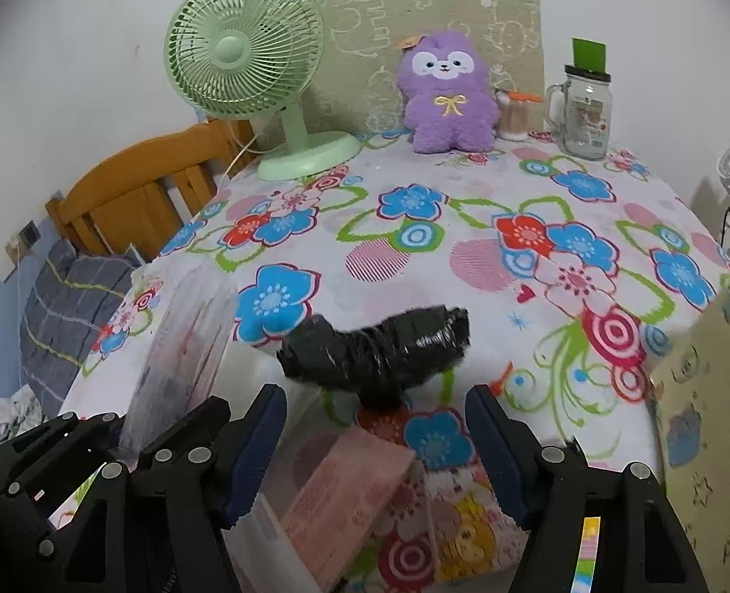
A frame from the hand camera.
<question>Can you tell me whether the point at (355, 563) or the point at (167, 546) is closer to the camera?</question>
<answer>the point at (167, 546)</answer>
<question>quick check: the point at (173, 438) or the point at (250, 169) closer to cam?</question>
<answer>the point at (173, 438)</answer>
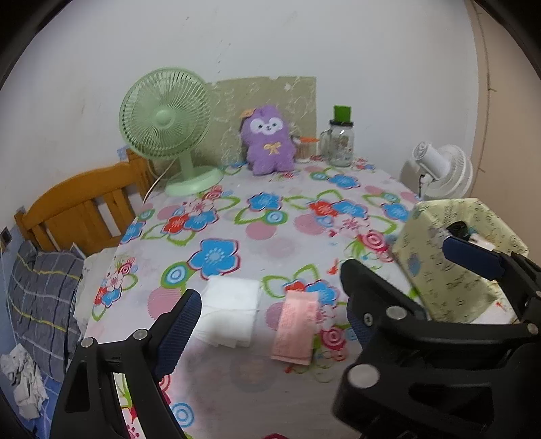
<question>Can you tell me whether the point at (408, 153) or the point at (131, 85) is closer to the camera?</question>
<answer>the point at (131, 85)</answer>
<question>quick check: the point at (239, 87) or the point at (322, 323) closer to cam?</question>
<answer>the point at (322, 323)</answer>
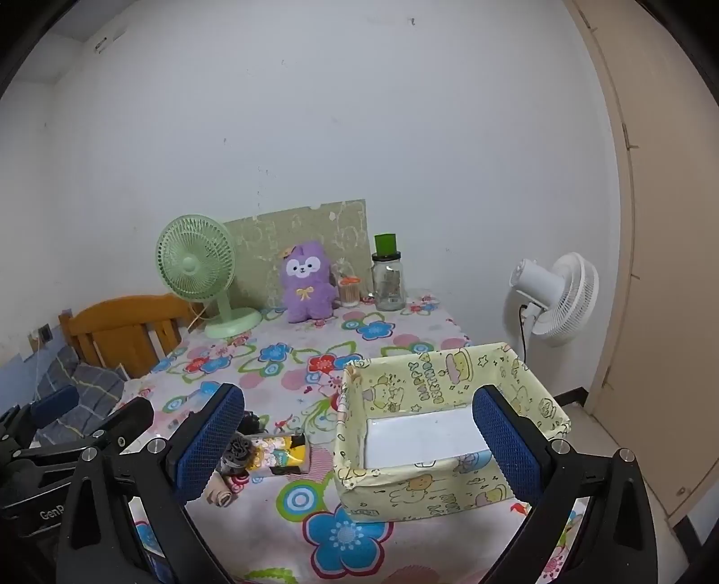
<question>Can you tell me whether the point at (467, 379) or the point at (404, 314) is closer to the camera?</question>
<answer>the point at (467, 379)</answer>
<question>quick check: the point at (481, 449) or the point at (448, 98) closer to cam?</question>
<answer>the point at (481, 449)</answer>
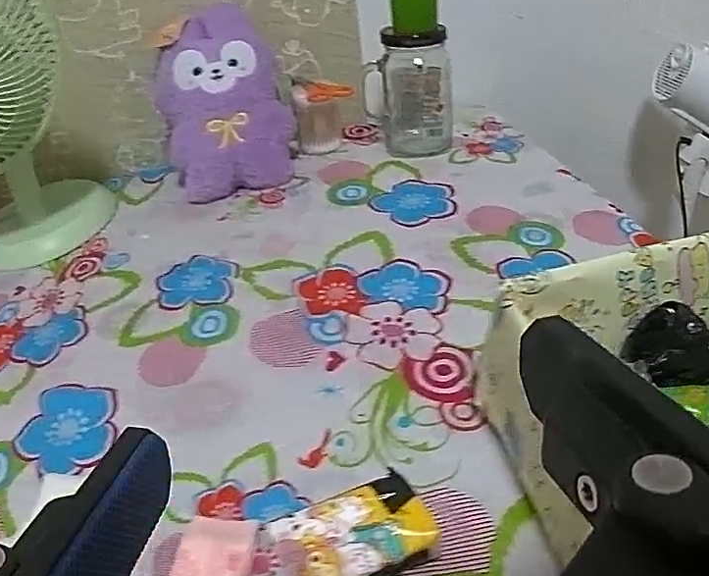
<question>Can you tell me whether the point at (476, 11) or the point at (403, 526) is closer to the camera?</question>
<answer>the point at (403, 526)</answer>
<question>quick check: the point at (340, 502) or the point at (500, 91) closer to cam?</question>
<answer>the point at (340, 502)</answer>
